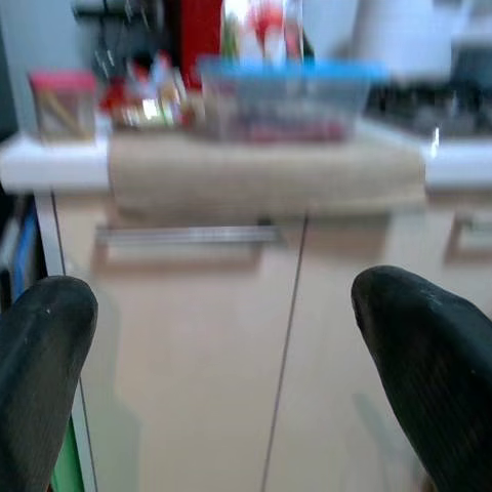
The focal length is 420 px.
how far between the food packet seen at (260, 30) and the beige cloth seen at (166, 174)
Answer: roughly 6.5 inches
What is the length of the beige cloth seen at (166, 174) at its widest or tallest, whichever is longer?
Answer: roughly 12.9 inches
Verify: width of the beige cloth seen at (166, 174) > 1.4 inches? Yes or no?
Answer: yes
